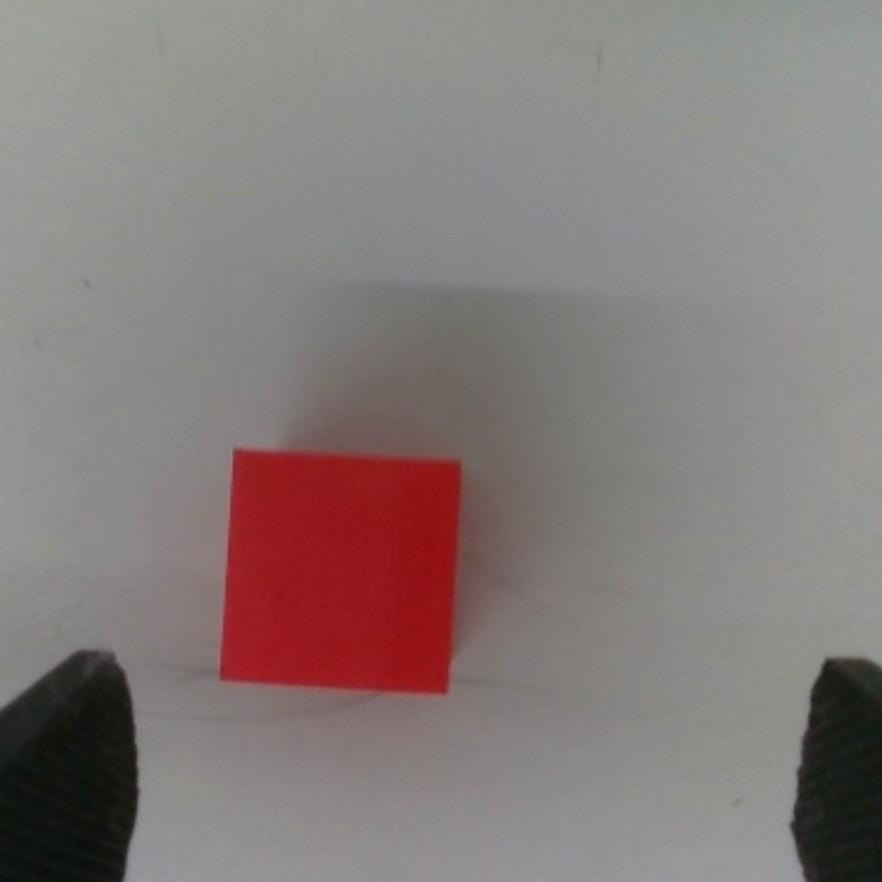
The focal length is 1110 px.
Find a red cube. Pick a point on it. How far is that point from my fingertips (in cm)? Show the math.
Where the fingertips would meet: pixel (466, 733), depth ≈ 11.9 cm
Red cube: pixel (341, 518), depth ≈ 19.7 cm
Forward = object depth - fingertip depth = 19.7 - 11.9 = 7.8 cm
Right of the fingertips ≈ -1.8 cm
Down from the fingertips ≈ -1.7 cm
Straight-line distance = sqrt(forward^2 + right^2 + down^2) = sqrt(7.8^2 + (-1.8)^2 + (-1.7)^2) = 8.2 cm
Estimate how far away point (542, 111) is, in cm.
29.6
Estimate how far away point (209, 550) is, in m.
0.294
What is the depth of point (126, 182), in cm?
29.9
